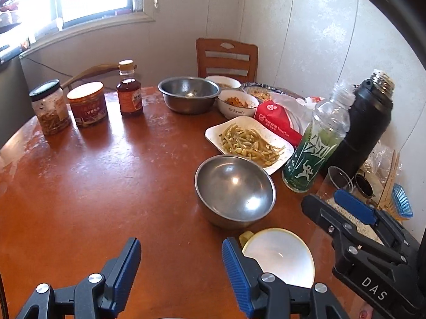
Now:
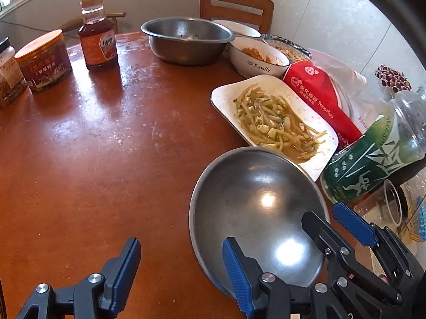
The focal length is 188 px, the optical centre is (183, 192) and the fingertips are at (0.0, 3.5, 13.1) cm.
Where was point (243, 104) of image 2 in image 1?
[226, 137]
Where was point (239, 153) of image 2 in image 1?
[217, 159]
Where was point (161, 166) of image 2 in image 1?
[172, 183]
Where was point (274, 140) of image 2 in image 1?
[245, 156]
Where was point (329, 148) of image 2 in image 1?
[286, 156]
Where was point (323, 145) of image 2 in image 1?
[282, 155]
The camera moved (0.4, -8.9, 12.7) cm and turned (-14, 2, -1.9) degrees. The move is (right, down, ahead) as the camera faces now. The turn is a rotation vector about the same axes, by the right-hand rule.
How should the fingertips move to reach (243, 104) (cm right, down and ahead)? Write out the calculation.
Same point in image 1: (226, 137)
Lens distortion: too large to triangulate
Depth ≈ 21.7 cm
Right of the camera ≈ 7.9 cm
Down from the camera ≈ -11.6 cm
Offset = (right, down, depth) - fingertips = (7.9, -11.6, 21.7) - (0.0, 3.5, 13.1) = (7.9, -15.1, 8.6) cm
Between the fingers? no
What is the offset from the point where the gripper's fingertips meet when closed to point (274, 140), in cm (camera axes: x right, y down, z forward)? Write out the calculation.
Same point in image 1: (245, 156)
Lens distortion: too large to triangulate
Depth ≈ 20.4 cm
Right of the camera ≈ 11.2 cm
Down from the camera ≈ -6.4 cm
Offset = (right, down, depth) - fingertips = (11.2, -6.4, 20.4) - (0.0, 3.5, 13.1) = (11.2, -9.9, 7.3) cm
Between the fingers? no
